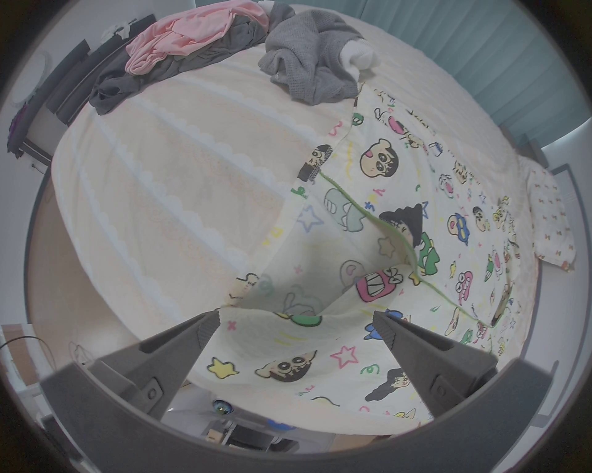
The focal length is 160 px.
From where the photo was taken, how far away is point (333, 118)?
17.4 centimetres

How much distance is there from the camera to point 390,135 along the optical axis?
0.14 meters

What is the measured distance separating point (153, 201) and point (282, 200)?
0.14 meters

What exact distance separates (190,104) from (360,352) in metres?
0.36

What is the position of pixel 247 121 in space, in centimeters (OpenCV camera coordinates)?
(-5.7, -13.7, 16.0)

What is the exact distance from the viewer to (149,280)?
0.392 feet

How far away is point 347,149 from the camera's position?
5.97 inches

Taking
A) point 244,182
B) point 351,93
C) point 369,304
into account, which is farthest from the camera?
point 351,93

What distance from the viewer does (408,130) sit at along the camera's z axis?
0.544 ft

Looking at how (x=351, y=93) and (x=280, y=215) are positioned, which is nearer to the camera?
(x=280, y=215)

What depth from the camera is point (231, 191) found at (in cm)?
14.4

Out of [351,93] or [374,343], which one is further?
[351,93]

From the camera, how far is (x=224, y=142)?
0.15m

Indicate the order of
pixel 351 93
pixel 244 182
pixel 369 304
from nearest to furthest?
pixel 369 304
pixel 244 182
pixel 351 93

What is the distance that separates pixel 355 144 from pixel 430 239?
13.3 centimetres

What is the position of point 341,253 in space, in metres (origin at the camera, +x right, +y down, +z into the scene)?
(0.043, 0.016, 0.143)

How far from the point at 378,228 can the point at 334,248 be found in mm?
55

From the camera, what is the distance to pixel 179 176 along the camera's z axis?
0.458 ft

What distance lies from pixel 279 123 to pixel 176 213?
5.91 inches

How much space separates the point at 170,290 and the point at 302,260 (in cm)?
12.6

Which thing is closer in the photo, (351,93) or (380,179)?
(380,179)

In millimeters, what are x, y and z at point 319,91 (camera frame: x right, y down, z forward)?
(32, -186, 160)

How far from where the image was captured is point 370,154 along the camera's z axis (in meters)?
0.15
